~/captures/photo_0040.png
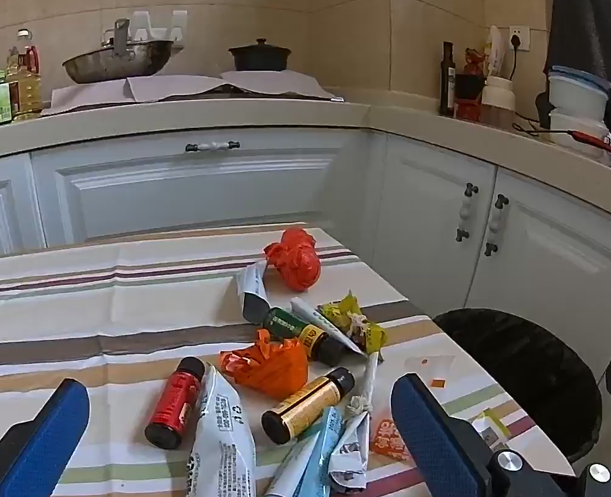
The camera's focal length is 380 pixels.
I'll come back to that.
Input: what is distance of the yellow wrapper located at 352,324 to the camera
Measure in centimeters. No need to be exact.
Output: 31 centimetres
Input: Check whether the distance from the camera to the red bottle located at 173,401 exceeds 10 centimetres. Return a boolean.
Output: True
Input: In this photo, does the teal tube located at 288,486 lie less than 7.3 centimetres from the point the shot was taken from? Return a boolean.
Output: False
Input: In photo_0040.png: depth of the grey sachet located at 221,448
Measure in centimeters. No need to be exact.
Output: 18 centimetres
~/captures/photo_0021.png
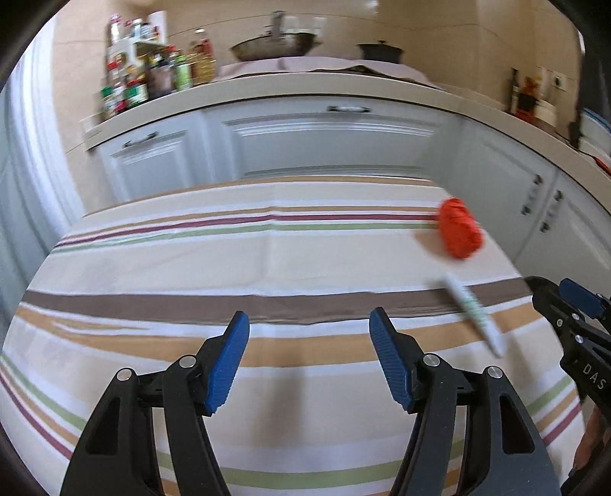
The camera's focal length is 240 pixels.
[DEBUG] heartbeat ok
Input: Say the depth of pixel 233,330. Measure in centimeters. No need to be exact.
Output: 10 centimetres
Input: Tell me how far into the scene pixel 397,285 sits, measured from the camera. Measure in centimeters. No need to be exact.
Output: 20 centimetres
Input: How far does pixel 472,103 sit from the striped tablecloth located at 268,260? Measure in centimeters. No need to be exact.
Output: 78 centimetres
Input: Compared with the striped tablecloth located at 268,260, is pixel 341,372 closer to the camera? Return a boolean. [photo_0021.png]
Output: True
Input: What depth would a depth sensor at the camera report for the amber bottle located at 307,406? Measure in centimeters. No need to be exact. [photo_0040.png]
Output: 22 centimetres
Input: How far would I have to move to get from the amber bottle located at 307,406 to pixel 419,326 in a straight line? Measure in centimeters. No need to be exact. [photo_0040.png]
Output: 17 centimetres
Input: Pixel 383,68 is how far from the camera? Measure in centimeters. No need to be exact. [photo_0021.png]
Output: 53 centimetres
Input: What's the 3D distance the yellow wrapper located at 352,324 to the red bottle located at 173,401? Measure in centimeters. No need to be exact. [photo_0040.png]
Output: 16 centimetres
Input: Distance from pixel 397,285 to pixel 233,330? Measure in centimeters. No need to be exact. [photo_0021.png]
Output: 16 centimetres
